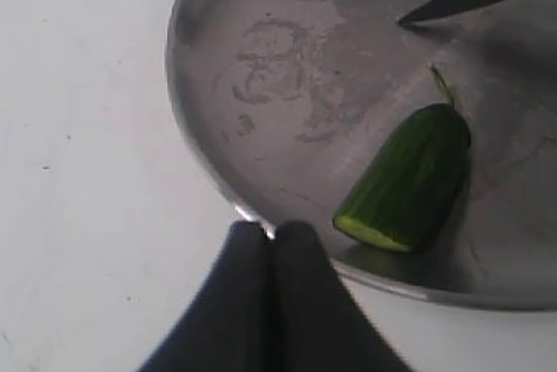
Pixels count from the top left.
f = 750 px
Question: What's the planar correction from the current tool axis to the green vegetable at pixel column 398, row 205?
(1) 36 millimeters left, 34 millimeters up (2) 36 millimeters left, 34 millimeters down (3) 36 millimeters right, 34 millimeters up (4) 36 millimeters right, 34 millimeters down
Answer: 4

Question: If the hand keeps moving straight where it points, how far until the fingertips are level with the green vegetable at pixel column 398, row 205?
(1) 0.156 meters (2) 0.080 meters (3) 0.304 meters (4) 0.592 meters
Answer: 2

